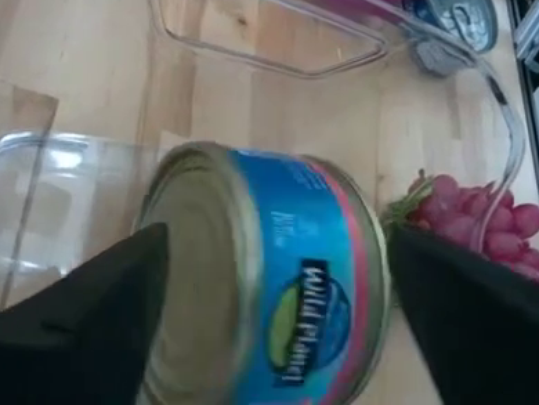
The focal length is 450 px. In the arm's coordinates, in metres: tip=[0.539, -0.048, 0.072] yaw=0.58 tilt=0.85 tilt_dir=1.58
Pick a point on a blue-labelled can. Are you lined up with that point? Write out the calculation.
Blue-labelled can: at (271, 279)
Going straight down, the gripper lands at: (282, 238)
Gap right in the picture ≈ -0.007 m
Gap up in the picture ≈ -0.011 m
Picture right, in the arm's axes = (cos(yaw), sin(yaw)) = (cos(0.58), sin(0.58)) = (0.836, 0.548)
Picture up, in the arm's axes = (-sin(yaw), cos(yaw)) = (-0.548, 0.836)
Move = gap right × picture right + gap up × picture up = -0.007 × (0.836, 0.548) + (-0.011) × (-0.548, 0.836) = (0.000, -0.013) m
Goal = tip + move = (0.539, -0.048) + (0.000, -0.013) = (0.539, -0.061) m
Length of the move = √(0.000² + (-0.013)²) = 0.013 m
Lined up (within 0.02 m)? 0.013 < 0.02, so yes
